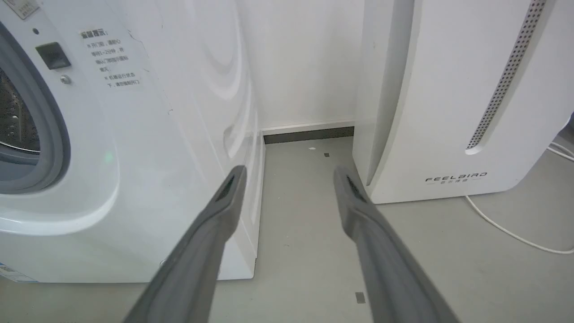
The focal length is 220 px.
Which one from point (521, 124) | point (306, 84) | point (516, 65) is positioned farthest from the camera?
point (306, 84)

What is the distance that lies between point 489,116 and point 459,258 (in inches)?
12.21

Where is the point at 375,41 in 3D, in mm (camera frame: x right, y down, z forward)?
(170, -226, 420)

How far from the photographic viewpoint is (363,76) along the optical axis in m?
0.523

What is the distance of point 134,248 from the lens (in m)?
0.379

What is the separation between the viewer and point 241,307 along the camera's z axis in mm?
449

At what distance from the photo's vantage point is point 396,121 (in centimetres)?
41.8

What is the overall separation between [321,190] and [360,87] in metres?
0.313

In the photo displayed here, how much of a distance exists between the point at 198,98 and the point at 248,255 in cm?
31.8

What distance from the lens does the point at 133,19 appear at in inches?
6.49

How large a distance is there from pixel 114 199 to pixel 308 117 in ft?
2.103

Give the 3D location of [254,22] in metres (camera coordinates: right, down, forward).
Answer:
(-0.090, -0.383, 0.610)

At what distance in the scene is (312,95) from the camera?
0.756 m

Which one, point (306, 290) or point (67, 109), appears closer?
point (67, 109)

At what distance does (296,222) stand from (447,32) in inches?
19.68

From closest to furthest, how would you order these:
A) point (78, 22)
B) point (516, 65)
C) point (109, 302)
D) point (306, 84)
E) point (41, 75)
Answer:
1. point (78, 22)
2. point (41, 75)
3. point (516, 65)
4. point (109, 302)
5. point (306, 84)

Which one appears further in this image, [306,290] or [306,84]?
[306,84]

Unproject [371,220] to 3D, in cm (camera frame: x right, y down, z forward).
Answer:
(3.0, 2.2, 7.8)

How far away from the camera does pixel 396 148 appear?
453 mm

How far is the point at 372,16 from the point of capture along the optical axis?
1.356 feet

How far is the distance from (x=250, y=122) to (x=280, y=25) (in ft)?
0.955

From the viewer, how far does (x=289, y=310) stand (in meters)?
0.437

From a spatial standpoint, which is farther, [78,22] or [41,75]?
[41,75]
